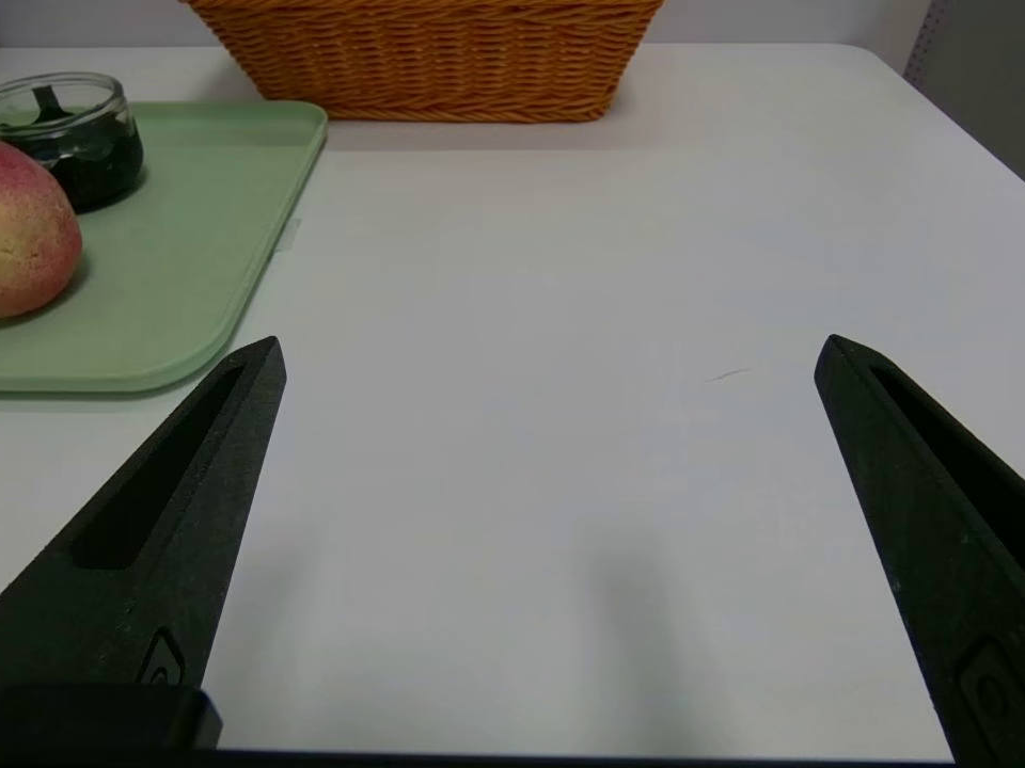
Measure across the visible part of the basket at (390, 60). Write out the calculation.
Actual size ≈ 23.8 cm
Opposite edges: (236, 61), (627, 61)
Apparent size = 627 − 236 = 391 px
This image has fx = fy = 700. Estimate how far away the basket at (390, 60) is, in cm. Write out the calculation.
Depth = focal length × actual size ÷ apparent size = 700 × 23.8 ÷ 391 = 42.6 cm
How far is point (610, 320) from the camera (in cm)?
29.3
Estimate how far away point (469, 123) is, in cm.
45.1
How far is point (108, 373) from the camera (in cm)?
26.0
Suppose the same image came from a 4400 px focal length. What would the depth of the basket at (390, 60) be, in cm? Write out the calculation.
Depth = focal length × actual size ÷ apparent size = 4400 × 23.8 ÷ 391 = 267.8 cm
